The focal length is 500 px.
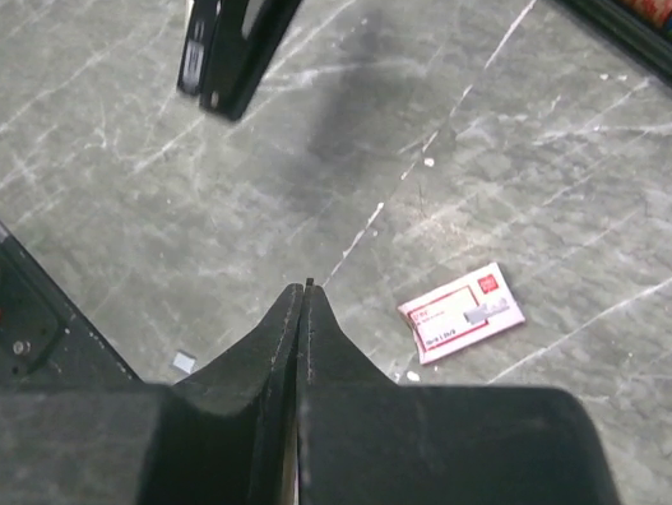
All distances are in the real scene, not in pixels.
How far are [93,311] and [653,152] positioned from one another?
41.7 centimetres

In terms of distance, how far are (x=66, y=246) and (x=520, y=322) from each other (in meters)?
0.367

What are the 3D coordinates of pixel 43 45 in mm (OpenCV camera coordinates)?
(-293, -208, 483)

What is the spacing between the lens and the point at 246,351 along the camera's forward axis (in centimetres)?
9.4

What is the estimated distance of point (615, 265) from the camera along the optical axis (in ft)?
0.977

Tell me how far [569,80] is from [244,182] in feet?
0.780

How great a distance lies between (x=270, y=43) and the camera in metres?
0.290

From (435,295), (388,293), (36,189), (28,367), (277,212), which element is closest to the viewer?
(435,295)

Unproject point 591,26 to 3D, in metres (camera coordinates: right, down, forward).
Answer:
(0.166, -0.148, 0.323)

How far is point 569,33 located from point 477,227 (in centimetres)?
14.5

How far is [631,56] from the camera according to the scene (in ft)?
1.025

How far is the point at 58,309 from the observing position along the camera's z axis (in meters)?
0.414

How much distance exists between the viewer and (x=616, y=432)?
0.282 metres

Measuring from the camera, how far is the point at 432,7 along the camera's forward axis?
36.4cm

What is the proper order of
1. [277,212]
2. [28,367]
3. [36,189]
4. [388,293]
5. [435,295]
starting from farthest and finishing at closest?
1. [36,189]
2. [28,367]
3. [277,212]
4. [388,293]
5. [435,295]

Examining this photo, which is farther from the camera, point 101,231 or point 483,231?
point 101,231

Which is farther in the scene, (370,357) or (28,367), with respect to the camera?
(28,367)

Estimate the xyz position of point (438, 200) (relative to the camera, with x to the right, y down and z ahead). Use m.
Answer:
(0.068, -0.035, 0.336)

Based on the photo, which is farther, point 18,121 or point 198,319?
point 18,121

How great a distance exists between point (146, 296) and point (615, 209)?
1.099 ft

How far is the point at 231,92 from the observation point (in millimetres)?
284

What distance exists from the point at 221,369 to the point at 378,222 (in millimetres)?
268

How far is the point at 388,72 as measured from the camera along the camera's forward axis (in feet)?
1.195
